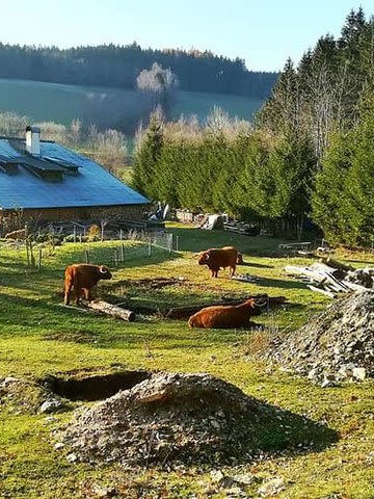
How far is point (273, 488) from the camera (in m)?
6.980
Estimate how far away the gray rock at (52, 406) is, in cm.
1008.6
